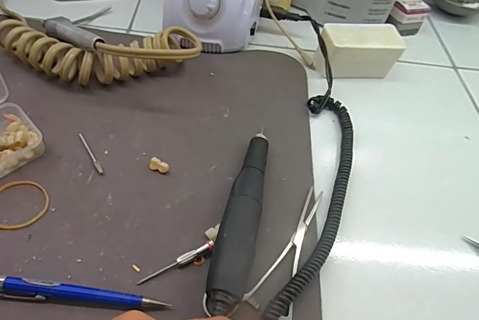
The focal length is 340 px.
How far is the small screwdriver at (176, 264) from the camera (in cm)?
23.9
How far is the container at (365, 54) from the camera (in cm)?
37.3
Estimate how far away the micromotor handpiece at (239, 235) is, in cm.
25.7
